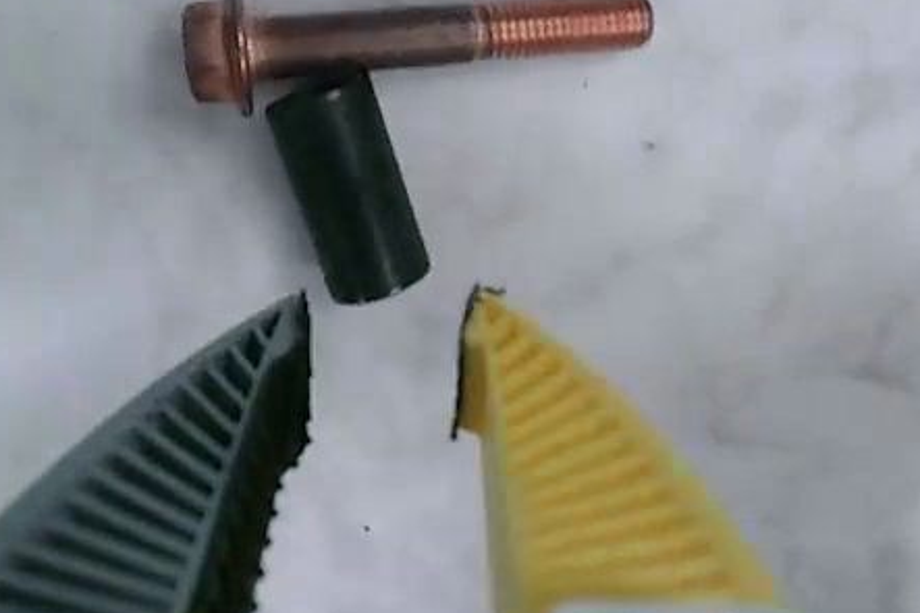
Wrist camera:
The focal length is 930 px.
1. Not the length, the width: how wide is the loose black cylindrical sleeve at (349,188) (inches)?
About 0.7 inches
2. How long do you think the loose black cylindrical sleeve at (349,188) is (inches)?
About 1.5 inches
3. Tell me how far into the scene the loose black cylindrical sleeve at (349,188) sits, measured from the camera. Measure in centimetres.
About 14.8 centimetres
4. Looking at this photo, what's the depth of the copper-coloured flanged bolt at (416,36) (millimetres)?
About 148 millimetres
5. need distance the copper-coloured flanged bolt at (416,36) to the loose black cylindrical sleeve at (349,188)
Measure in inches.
About 1.0 inches
